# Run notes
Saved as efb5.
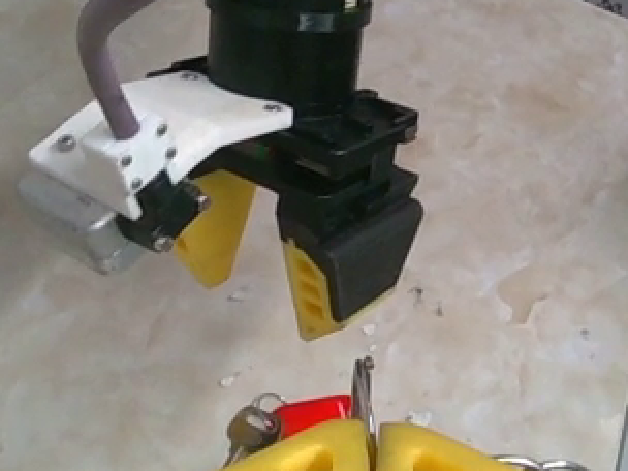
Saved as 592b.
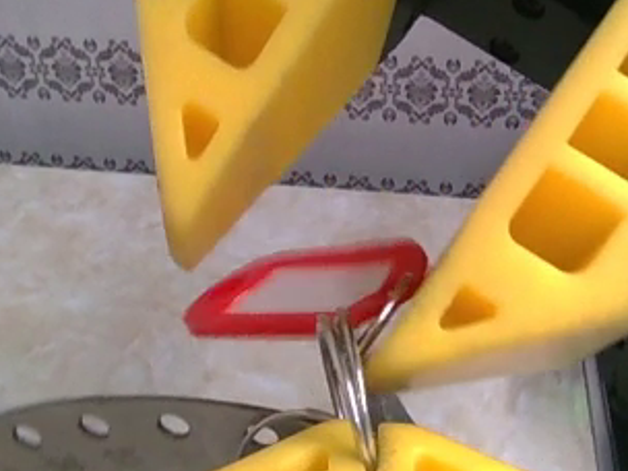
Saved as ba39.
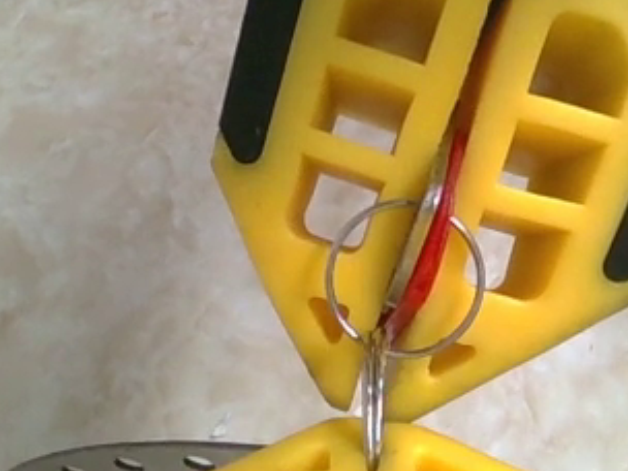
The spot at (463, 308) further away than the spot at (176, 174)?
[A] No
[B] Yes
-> A
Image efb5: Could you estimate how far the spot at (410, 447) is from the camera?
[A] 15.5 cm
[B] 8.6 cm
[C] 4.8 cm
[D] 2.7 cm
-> B
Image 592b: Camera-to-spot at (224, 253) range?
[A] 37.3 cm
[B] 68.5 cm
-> B
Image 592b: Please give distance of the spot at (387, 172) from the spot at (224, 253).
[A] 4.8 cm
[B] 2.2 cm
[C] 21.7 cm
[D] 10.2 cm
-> C
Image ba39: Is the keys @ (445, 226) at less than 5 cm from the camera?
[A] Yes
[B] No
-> B
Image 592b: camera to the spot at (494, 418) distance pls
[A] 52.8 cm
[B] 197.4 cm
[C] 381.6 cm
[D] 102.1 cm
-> A
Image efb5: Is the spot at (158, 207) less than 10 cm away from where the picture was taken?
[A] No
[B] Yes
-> A
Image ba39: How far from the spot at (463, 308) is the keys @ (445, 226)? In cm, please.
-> 1.1 cm
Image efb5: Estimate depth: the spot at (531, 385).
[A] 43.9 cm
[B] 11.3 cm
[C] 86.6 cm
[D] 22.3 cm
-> A
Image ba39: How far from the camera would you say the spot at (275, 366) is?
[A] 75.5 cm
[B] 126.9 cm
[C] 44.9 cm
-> C
